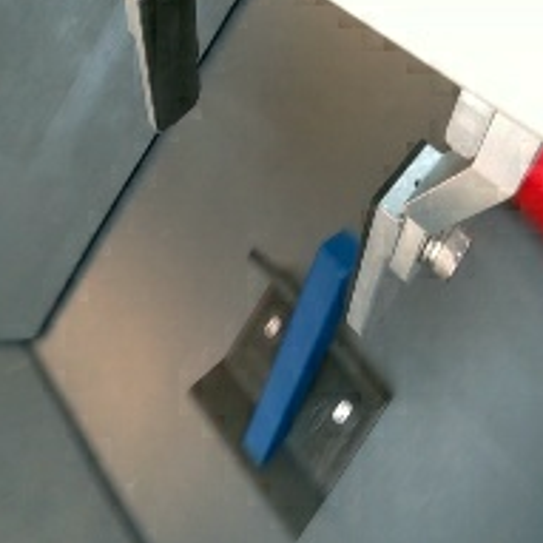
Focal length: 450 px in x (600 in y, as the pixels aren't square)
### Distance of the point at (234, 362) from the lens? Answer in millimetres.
383

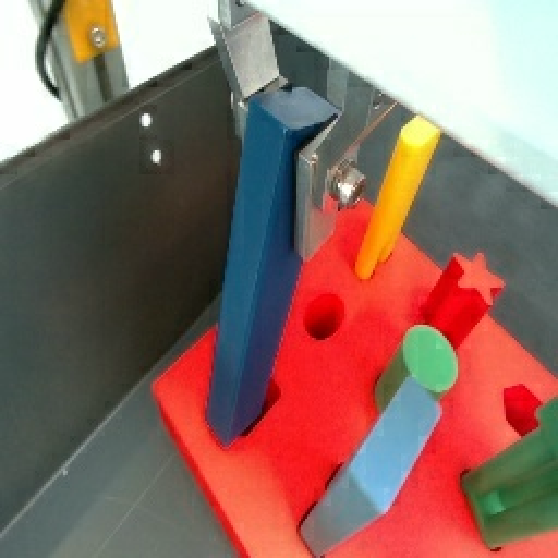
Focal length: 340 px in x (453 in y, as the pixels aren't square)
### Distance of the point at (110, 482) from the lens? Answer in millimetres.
237

